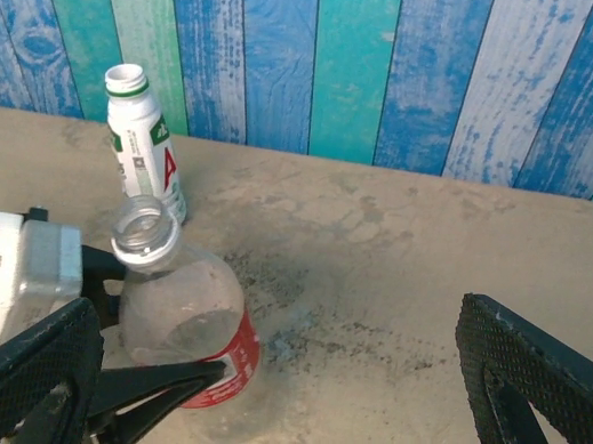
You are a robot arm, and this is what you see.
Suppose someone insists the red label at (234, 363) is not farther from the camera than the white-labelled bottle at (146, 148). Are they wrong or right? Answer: Right
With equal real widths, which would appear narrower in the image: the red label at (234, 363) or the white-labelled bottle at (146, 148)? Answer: The white-labelled bottle
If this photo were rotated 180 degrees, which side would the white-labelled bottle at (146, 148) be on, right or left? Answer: Right
